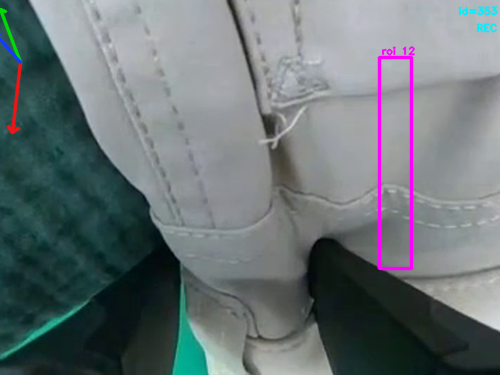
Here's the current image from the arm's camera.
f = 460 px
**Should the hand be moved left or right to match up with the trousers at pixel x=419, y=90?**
right

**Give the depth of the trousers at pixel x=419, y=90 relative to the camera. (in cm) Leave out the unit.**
8.5

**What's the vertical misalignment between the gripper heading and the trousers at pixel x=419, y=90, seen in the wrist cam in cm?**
up by 4.3

